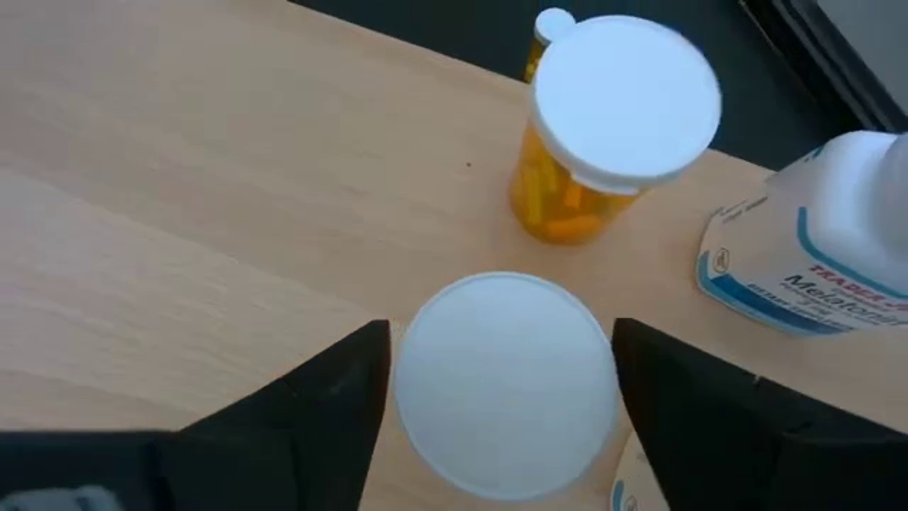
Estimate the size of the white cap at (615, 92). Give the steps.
True span ~ 4.5 cm
Edges: (562, 35), (685, 167)
Span in pixels = sqrt((685 - 562)**2 + (167 - 35)**2) = 180 px
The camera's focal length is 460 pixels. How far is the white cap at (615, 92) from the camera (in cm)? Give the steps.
Distance = focal length * true span / span in pixels = 460 * 4.5 / 180 = 11.5 cm
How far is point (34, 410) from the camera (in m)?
0.149
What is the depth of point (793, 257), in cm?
12.2
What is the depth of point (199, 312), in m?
0.159
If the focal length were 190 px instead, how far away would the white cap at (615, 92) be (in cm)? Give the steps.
Distance = focal length * true span / span in pixels = 190 * 4.5 / 180 = 4.8 cm
